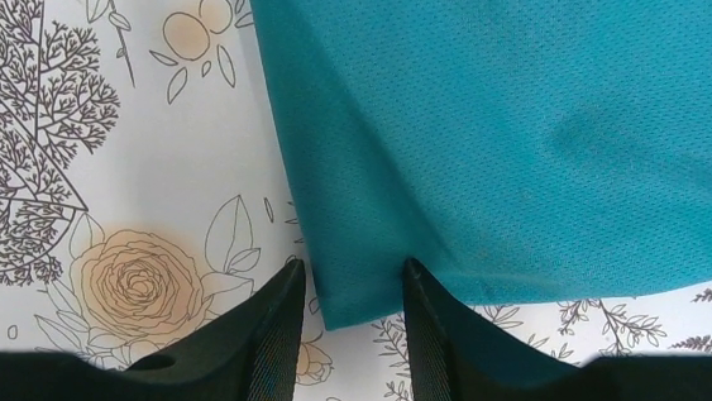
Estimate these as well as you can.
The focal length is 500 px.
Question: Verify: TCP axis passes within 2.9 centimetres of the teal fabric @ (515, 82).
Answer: nope

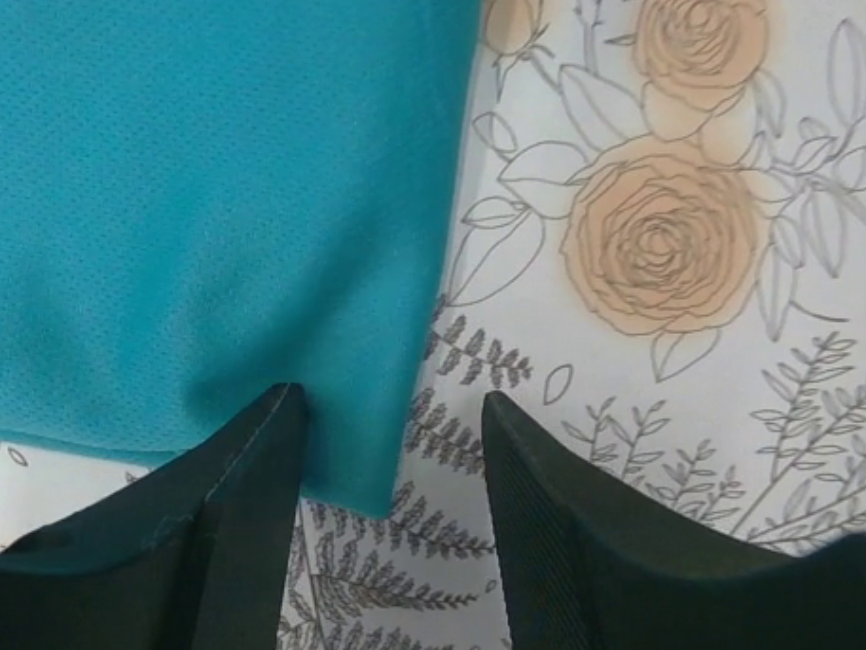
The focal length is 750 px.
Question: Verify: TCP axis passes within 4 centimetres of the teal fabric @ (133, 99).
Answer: nope

